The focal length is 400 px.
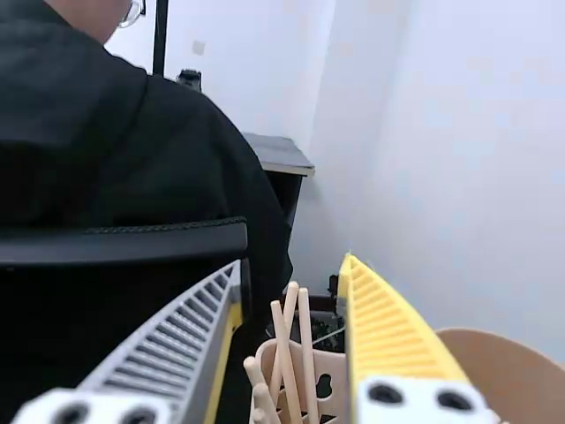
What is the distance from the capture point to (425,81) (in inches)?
41.58

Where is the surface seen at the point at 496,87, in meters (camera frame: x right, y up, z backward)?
(0.450, 0.261, -0.840)

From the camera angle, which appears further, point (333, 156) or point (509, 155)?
point (333, 156)

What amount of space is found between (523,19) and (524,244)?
1.449 ft

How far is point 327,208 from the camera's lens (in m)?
1.488

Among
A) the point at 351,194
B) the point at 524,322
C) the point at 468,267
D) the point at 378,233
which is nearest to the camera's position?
the point at 524,322

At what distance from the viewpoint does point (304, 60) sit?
1475 millimetres

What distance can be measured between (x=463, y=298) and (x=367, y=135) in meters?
0.631

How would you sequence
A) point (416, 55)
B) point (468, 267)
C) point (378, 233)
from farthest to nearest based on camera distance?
point (378, 233)
point (416, 55)
point (468, 267)

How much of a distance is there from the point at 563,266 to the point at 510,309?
142mm

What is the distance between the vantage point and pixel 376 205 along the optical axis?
1.254m

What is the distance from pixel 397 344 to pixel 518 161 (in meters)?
0.830

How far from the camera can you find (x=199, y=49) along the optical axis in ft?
5.042

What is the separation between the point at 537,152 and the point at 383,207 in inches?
20.03

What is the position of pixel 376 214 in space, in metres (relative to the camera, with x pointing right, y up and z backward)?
(0.297, -0.006, -1.254)

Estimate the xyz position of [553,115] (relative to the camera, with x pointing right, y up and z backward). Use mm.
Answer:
(490, 175, -722)

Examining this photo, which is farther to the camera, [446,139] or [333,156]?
[333,156]

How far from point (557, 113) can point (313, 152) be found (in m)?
0.836

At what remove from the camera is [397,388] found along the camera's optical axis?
0.076m

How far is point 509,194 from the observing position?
31.48 inches

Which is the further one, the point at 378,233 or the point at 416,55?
the point at 378,233

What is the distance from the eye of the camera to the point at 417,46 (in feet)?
3.577

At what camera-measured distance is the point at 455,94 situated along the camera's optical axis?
0.953 m
